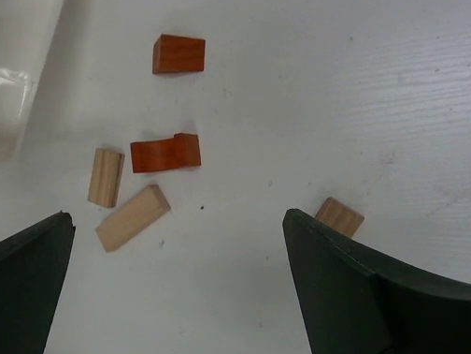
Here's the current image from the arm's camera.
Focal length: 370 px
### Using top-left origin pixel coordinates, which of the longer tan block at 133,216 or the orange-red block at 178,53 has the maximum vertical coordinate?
The longer tan block

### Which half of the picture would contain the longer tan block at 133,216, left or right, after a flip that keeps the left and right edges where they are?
Left

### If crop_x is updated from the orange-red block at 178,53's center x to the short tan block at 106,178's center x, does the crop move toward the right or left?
Left

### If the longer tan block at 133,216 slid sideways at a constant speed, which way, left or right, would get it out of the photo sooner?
Left

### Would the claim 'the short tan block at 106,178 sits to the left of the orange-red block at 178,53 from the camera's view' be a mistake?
No

